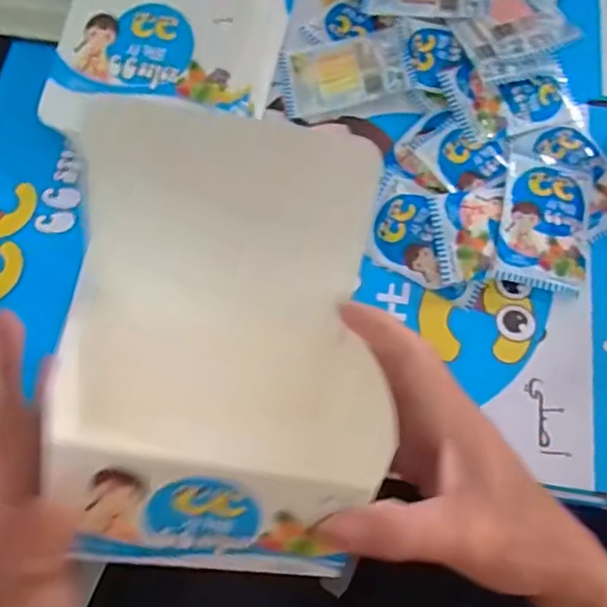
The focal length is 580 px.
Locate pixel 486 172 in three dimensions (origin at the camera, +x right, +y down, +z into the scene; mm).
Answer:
(137, -98, 432)

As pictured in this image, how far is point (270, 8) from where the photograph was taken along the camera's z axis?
1.460ft

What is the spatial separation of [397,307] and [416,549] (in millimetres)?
194

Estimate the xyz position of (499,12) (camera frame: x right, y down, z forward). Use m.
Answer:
(0.157, -0.234, 0.465)

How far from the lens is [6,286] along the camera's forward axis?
0.411 meters

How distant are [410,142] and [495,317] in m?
0.148

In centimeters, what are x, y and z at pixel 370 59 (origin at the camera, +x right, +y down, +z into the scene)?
(5.3, -19.5, 46.0)

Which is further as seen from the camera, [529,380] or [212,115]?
[529,380]

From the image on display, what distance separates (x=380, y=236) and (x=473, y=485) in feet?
0.669

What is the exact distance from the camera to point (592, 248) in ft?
1.376

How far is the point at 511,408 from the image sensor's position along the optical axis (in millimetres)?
388

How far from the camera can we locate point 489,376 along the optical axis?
0.396 m

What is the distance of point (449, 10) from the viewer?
47.0 cm

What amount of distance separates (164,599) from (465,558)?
274 mm

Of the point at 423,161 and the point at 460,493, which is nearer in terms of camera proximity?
the point at 460,493

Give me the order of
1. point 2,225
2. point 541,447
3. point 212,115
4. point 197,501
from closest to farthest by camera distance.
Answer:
1. point 197,501
2. point 212,115
3. point 541,447
4. point 2,225

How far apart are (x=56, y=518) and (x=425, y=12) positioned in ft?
1.474

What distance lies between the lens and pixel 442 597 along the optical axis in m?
0.446

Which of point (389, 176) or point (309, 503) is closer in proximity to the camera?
point (309, 503)

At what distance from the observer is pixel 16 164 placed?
0.440m

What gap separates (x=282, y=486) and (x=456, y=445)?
0.086m

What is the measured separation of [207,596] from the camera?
44.2cm

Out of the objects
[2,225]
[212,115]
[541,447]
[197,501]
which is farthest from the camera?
[2,225]
